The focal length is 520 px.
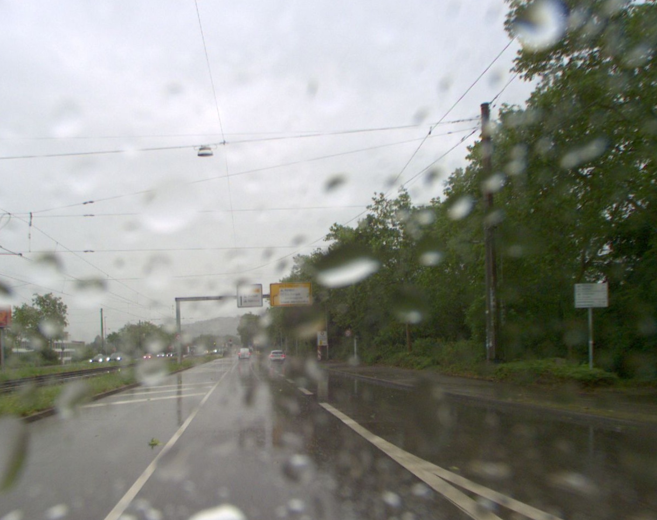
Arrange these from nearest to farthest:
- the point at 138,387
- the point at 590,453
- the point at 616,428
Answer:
the point at 590,453, the point at 616,428, the point at 138,387

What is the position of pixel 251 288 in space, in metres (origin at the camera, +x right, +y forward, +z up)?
(-7.00, 45.72, -2.53)

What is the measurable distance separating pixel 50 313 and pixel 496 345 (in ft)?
231

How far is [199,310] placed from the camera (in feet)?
147

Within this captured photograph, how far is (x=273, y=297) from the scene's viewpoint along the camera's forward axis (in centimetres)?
4590

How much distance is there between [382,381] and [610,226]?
1695 cm

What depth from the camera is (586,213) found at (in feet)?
88.8

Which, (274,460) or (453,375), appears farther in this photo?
(274,460)

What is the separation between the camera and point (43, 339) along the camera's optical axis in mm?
71255

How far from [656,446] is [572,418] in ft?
11.0

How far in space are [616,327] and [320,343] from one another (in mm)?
33172

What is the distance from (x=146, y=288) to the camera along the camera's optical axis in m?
43.9

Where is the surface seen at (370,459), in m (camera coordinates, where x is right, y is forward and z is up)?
(0.53, 6.91, -2.66)

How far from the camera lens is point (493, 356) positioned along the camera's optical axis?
2312 centimetres

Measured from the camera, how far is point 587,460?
728cm

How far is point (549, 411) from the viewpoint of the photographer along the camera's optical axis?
12.6 metres

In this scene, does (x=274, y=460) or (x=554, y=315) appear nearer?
(x=274, y=460)

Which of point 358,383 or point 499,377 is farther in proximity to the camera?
point 358,383

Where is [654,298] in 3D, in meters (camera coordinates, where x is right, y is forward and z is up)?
(13.51, 24.83, -1.83)

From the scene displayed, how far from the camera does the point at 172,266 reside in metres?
44.4

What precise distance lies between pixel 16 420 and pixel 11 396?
320 cm

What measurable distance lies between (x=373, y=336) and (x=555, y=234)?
64.7ft

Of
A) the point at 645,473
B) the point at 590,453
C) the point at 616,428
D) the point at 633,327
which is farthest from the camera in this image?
the point at 633,327
